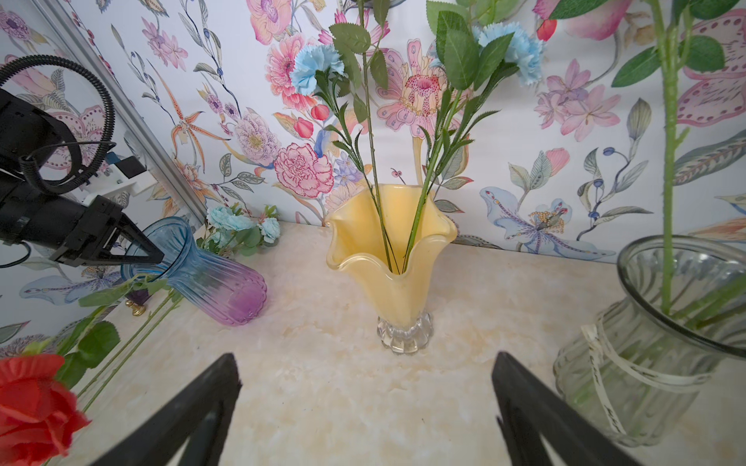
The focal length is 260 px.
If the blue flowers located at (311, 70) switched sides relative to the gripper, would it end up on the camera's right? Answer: yes
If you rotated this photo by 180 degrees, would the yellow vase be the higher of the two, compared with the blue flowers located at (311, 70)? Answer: yes
